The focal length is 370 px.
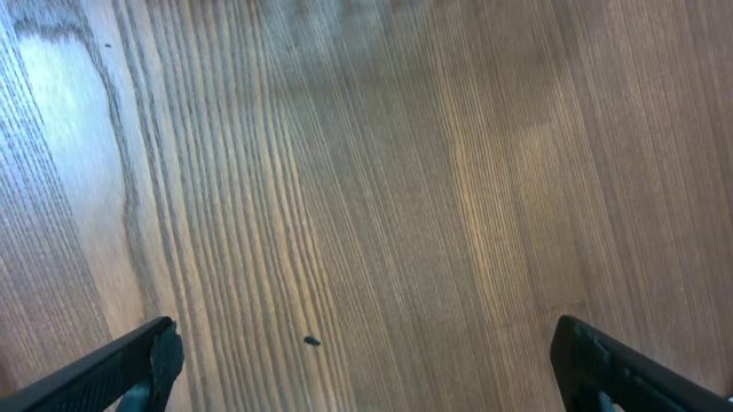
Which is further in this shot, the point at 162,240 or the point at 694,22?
the point at 694,22

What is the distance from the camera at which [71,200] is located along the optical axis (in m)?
0.243

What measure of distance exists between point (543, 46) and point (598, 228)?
171 mm

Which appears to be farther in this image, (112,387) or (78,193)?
(78,193)

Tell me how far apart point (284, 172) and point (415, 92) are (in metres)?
0.120

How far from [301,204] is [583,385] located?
8.70 inches

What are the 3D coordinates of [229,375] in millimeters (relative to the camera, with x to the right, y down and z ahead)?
(-100, 123, 268)

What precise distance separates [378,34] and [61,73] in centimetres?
21.8

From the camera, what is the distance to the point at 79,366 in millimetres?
69

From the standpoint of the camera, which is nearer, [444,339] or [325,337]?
[325,337]

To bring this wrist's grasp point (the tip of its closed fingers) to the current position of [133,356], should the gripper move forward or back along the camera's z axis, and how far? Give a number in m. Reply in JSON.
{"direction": "back", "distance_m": 0.018}

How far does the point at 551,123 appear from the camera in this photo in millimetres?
324

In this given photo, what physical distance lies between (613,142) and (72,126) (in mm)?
432

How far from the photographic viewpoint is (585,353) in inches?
3.18

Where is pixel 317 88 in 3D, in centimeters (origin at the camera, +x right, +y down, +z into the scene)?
(-3.7, -8.8, 27.7)

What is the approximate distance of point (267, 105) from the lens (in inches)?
10.59

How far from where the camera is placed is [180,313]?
0.260 m

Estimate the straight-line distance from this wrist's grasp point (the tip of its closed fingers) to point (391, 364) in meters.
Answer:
0.222

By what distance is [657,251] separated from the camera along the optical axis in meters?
0.355

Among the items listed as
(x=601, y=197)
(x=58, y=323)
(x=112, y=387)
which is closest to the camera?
(x=112, y=387)

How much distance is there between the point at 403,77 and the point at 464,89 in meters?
0.053

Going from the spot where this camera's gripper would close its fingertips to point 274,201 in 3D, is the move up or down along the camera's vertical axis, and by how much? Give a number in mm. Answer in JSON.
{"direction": "up", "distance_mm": 37}

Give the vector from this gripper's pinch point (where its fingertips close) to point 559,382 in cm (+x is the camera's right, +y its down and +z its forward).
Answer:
(5.0, 1.1, -0.2)

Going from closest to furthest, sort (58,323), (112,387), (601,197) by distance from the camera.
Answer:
1. (112,387)
2. (58,323)
3. (601,197)

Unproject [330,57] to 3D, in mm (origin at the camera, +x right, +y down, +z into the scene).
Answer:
(-28, -112, 278)

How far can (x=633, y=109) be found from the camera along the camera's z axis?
34.5 centimetres

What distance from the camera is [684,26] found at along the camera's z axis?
356 millimetres
